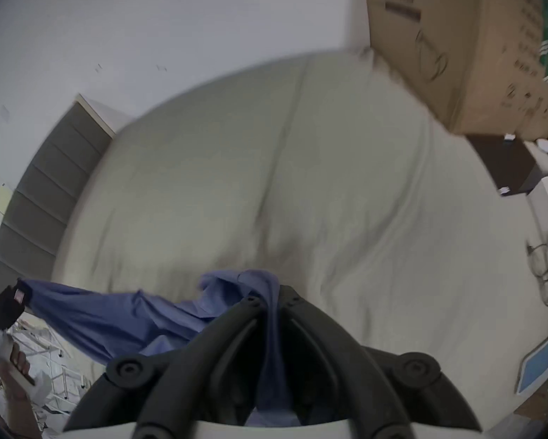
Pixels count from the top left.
deeper object, the surface at (107, 255) vs the surface at (163, 287): surface at (107, 255)
camera range to the surface at (256, 308) (centimeters): 9
the surface at (313, 102) distance from lens (centimeters): 44
the surface at (256, 308) to the surface at (313, 102) straight line (centimeters): 50
the surface at (220, 246) depth value (centimeters): 33
depth at the surface at (338, 300) (centimeters): 24
viewer distance to the surface at (399, 96) (centimeters): 38
